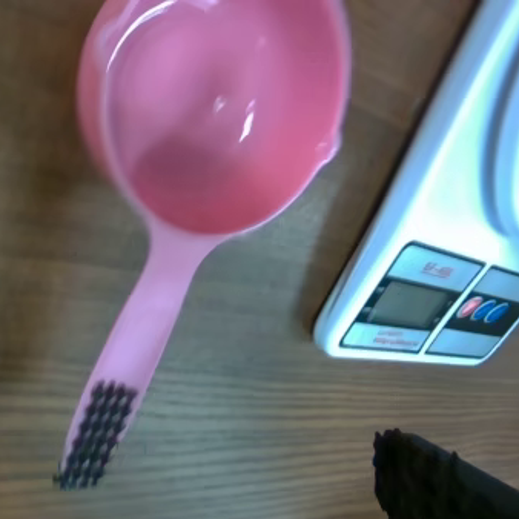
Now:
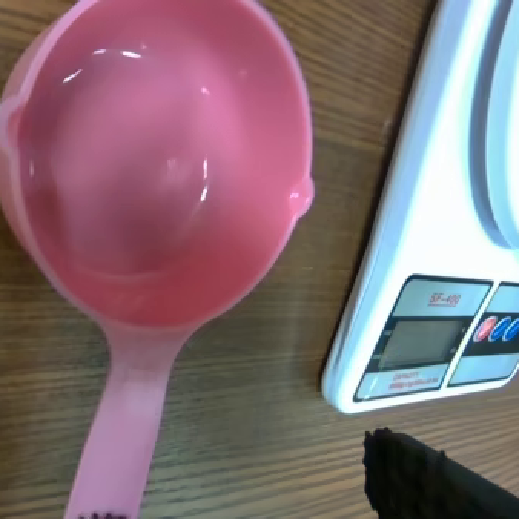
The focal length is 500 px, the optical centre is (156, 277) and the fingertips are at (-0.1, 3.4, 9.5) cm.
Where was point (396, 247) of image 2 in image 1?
[403, 214]
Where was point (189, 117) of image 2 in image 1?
[242, 65]
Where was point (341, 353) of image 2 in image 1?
[336, 301]
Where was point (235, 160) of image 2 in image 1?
[276, 108]
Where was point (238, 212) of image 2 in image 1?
[271, 153]
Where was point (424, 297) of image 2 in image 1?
[419, 263]
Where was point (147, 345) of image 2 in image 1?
[180, 244]
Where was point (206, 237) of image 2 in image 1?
[240, 169]
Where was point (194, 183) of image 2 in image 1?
[238, 120]
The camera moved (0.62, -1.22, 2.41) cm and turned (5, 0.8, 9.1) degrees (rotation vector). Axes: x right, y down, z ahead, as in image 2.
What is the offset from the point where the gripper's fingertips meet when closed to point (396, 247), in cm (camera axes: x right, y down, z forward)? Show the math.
Match in image 1: (403, 214)
Lens distortion: small
Corrected for the turn = (403, 214) rotated by (-5, -0.8, -9.1) degrees = (383, 221)
Shift in y = 221 - 247 = -26 px
Pixels from centre = 221 - 277 = -56 px
Depth = (focal length × move down - pixels from centre × move ahead) / shift = (500 × (-1.22) - (-56) × 2.41) / (-26) = (-610 - (-134.96)) / (-26) = -475.04 / (-26) = 18.3 cm
Right of the camera = (x - centre x) × depth / focal length = (396 - 156) × 18.3 / 500 = 8.8 cm
Down from the camera = (y - centre y) × depth / focal length = (247 - 277) × 18.3 / 500 = -1.1 cm
Offset = (right, down, depth) - fingertips = (8.8, -1.1, 18.3) - (-0.1, 3.4, 9.5) = (8.9, -4.5, 8.8) cm
Between the fingers? no
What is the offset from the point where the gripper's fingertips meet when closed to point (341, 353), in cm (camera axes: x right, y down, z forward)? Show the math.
Match in image 1: (336, 301)
Lens distortion: small
Corrected for the turn = (336, 301) rotated by (-5, -0.8, -9.1) degrees = (334, 316)
Shift in y = 316 - 353 = -37 px
Pixels from centre = 316 - 277 = 39 px
Depth = (focal length × move down - pixels from centre × move ahead) / shift = (500 × (-1.22) - 39 × 2.41) / (-37) = (-610 - 93.99) / (-37) = -703.99 / (-37) = 19.0 cm
Right of the camera = (x - centre x) × depth / focal length = (341 - 156) × 19.0 / 500 = 7.0 cm
Down from the camera = (y - centre y) × depth / focal length = (353 - 277) × 19.0 / 500 = 2.9 cm
Offset = (right, down, depth) - fingertips = (7.0, 2.9, 19.0) - (-0.1, 3.4, 9.5) = (7.1, -0.5, 9.5) cm
Between the fingers? no
